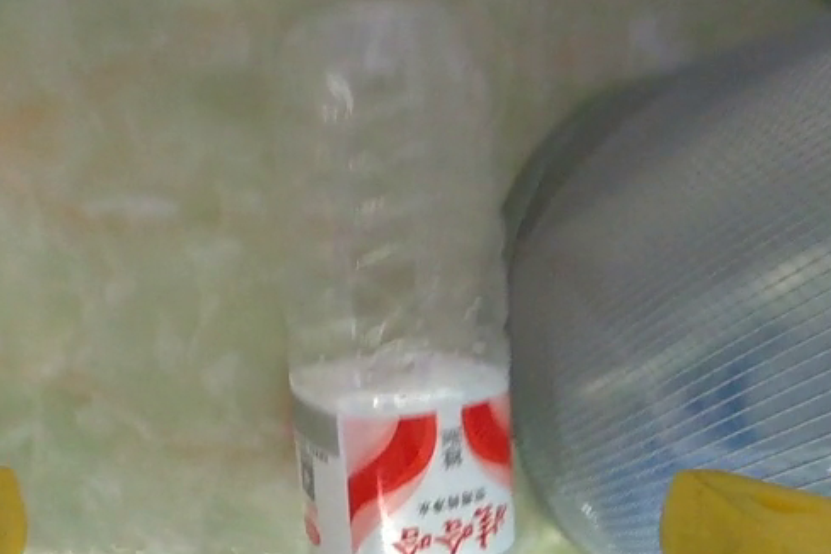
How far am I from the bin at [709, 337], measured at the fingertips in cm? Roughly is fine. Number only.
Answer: 11
